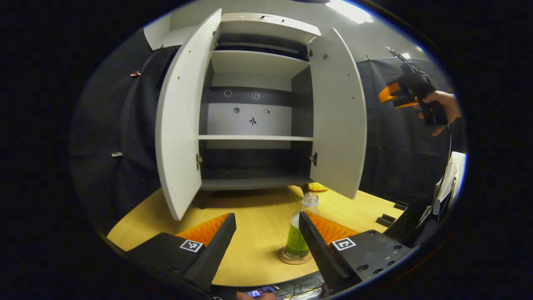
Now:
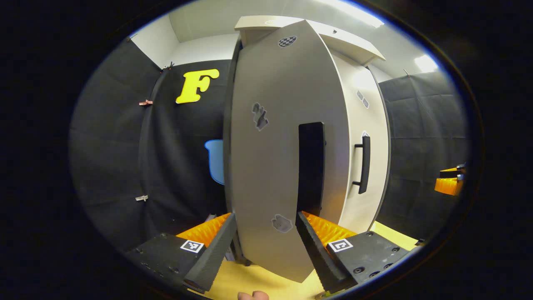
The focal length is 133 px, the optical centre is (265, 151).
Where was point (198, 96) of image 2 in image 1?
hidden
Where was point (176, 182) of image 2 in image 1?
[149, 140]
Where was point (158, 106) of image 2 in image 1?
[145, 77]
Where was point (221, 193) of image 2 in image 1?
hidden
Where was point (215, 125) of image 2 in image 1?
hidden
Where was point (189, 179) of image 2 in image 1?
hidden
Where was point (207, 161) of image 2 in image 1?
hidden
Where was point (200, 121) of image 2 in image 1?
hidden
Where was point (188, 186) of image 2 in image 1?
hidden
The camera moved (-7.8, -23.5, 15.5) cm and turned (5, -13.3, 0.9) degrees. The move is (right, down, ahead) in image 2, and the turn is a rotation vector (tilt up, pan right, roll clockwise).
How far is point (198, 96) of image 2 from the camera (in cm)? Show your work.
Same point in image 1: hidden, so can't triangulate
Depth ≈ 73.1 cm
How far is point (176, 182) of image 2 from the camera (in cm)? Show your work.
Same point in image 1: (149, 140)
Lens distortion: too large to triangulate
Depth ≈ 68.9 cm
